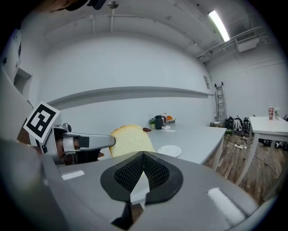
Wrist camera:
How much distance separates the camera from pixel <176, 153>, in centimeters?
35.6 cm

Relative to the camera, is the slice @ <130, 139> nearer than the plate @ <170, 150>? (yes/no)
yes

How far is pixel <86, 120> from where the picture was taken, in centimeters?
86.5 cm

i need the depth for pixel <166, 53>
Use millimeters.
1288 mm

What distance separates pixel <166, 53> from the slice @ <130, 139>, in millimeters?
2011 mm

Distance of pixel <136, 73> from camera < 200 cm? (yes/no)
yes

